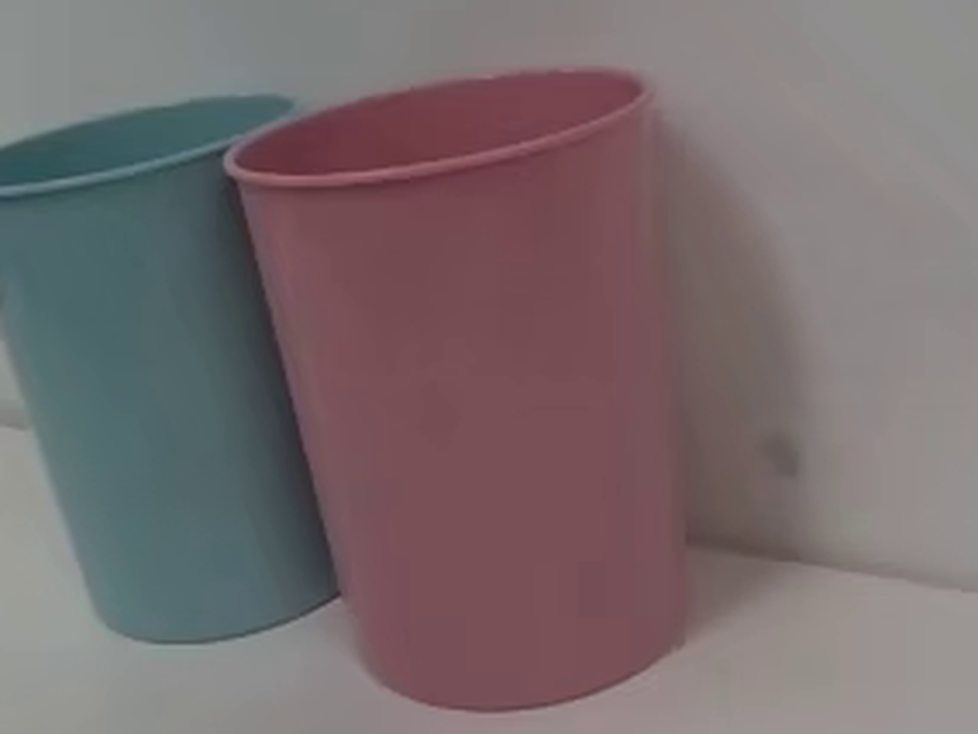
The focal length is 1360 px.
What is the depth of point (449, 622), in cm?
53.4
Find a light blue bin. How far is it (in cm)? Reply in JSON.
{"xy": [132, 308], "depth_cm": 55.9}
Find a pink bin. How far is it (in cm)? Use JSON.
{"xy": [476, 339], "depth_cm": 47.9}
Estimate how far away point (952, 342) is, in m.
0.528
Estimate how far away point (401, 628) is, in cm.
55.1
